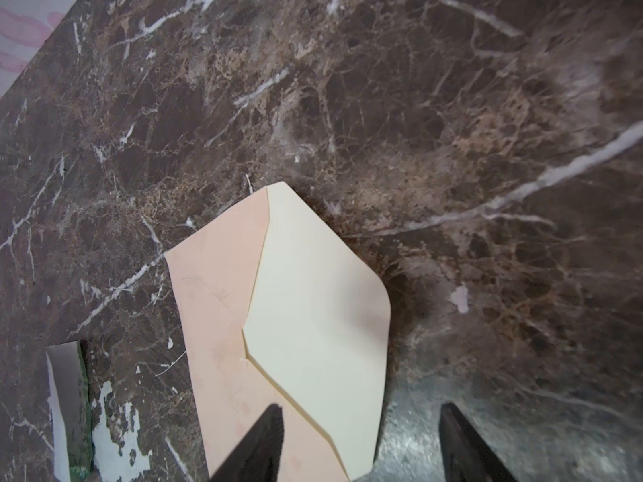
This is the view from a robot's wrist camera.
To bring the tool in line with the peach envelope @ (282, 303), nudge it left.
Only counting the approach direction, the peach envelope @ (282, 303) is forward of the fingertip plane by 6.7 cm.
